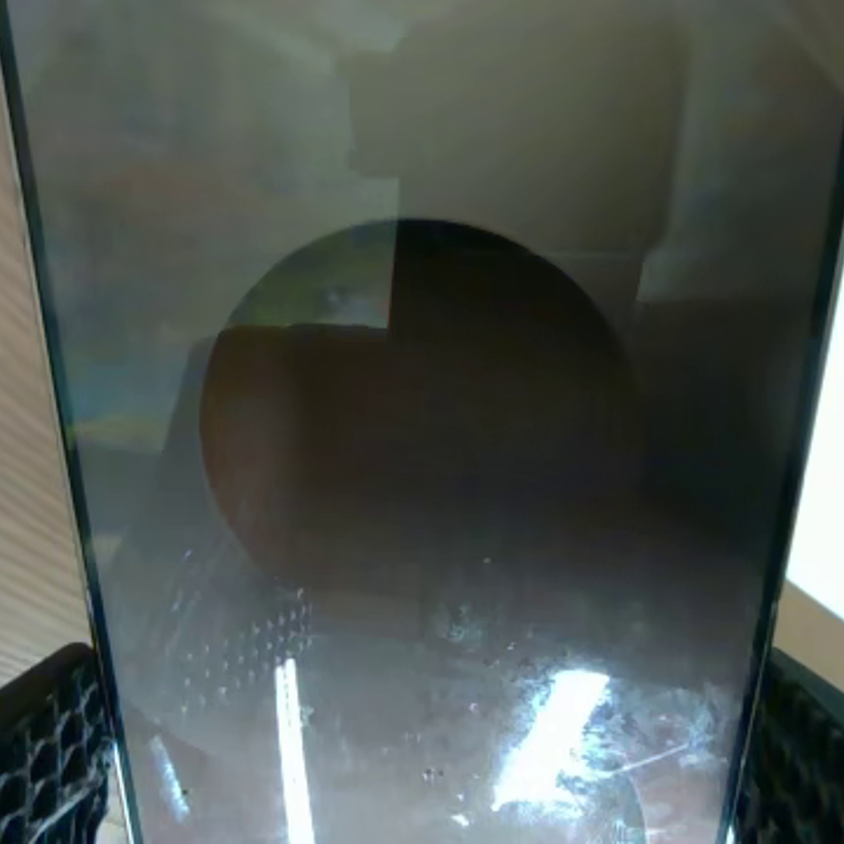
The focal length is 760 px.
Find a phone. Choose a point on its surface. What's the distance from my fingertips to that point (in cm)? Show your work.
Where the fingertips would meet: at (422, 692), depth ≈ 9.5 cm
Phone: at (437, 230), depth ≈ 7.9 cm
Ahead = object depth − fingertip depth = 7.9 − 9.5 = -1.6 cm
Right of the fingertips ≈ 0.2 cm
Down from the fingertips ≈ -5.4 cm
Distance = √(ahead² + right² + down²) = √((-1.6)² + 0.2² + (-5.4)²) = 5.6 cm
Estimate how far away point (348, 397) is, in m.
0.09
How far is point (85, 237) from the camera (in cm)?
7.9
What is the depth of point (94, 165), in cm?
7.7
